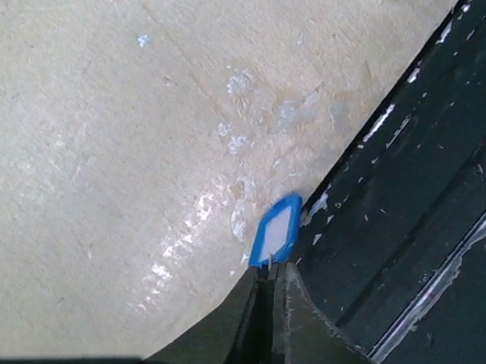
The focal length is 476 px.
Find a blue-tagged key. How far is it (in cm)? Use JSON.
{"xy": [276, 231], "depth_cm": 20.6}
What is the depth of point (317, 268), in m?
0.21
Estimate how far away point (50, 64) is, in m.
0.20
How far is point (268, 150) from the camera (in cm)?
20.4
